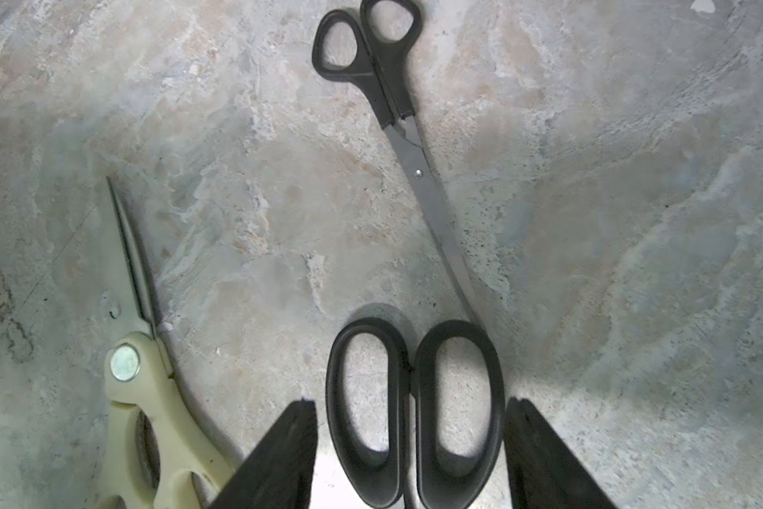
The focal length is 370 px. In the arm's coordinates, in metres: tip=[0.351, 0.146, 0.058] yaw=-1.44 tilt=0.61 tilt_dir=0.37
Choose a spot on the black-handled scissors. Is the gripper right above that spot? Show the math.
Black-handled scissors: at (377, 470)
Where the gripper would land: (423, 369)
Gap right in the picture ≈ -0.019 m
Gap up in the picture ≈ -0.039 m
Picture right, in the arm's axes = (cos(yaw), sin(yaw)) = (cos(-1.44), sin(-1.44)) = (0.130, -0.991)
Picture up, in the arm's axes = (-sin(yaw), cos(yaw)) = (0.991, 0.130)
Move = gap right · picture right + gap up · picture up = -0.019 · (0.130, -0.991) + (-0.039) · (0.991, 0.130) = (-0.041, 0.014) m
Goal = tip + move = (0.351, 0.146) + (-0.041, 0.014) = (0.310, 0.160) m
Length of the move = √((-0.041)² + 0.014²) = 0.043 m
Lined up (within 0.02 m)? 0.043 ≥ 0.02, so no
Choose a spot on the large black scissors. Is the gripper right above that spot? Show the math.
Large black scissors: at (374, 70)
Where the gripper would land: (423, 369)
Gap right in the picture ≈ -0.023 m
Gap up in the picture ≈ 0.118 m
Picture right, in the arm's axes = (cos(yaw), sin(yaw)) = (cos(-1.44), sin(-1.44)) = (0.130, -0.991)
Picture up, in the arm's axes = (-sin(yaw), cos(yaw)) = (0.991, 0.130)
Move = gap right · picture right + gap up · picture up = -0.023 · (0.130, -0.991) + 0.118 · (0.991, 0.130) = (0.114, 0.038) m
Goal = tip + move = (0.351, 0.146) + (0.114, 0.038) = (0.465, 0.184) m
Length of the move = √(0.114² + 0.038²) = 0.120 m
Lined up (within 0.02 m)? 0.120 ≥ 0.02, so no
